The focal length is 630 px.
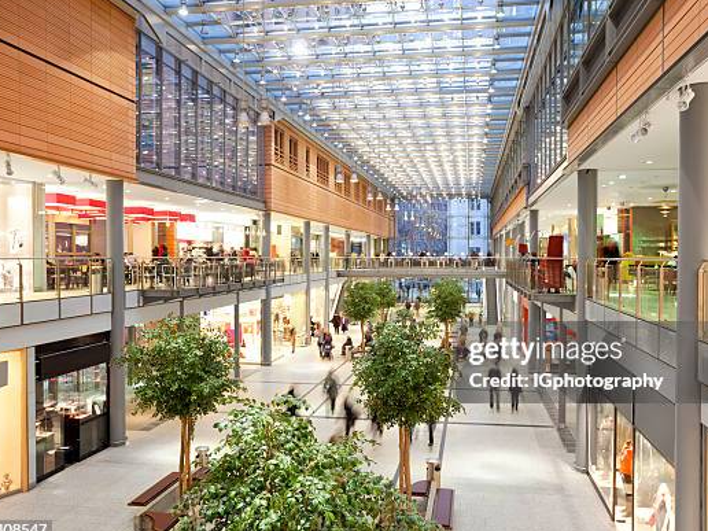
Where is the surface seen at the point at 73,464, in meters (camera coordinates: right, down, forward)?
(-5.94, 4.22, 13.61)

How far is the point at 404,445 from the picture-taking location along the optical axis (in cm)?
1040

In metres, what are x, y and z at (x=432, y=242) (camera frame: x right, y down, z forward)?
(8.87, -2.62, 70.73)

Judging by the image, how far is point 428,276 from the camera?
3801 centimetres

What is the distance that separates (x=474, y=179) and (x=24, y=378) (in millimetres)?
42808

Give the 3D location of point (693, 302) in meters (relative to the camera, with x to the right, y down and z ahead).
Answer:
(3.48, 0.38, 6.35)

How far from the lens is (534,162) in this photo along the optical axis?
2210 centimetres

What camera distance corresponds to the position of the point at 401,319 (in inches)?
446

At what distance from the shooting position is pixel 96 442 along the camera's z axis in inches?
571

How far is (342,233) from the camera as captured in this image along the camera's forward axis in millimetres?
47484

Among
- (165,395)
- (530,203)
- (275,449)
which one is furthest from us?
(530,203)

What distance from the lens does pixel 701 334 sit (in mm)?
6177

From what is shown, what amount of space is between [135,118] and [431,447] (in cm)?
1068

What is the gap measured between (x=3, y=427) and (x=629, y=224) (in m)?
21.4

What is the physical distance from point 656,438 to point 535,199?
14893 mm

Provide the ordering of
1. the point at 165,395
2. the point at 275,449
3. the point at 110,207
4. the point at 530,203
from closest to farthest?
the point at 275,449 < the point at 165,395 < the point at 110,207 < the point at 530,203

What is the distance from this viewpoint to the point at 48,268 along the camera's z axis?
41.1ft

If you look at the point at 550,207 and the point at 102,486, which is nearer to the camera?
the point at 102,486

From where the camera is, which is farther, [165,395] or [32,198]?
[32,198]

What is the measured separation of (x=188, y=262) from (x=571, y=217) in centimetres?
1953

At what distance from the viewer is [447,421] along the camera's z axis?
1700 cm

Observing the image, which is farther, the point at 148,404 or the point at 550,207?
the point at 550,207

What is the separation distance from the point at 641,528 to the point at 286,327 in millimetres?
22141
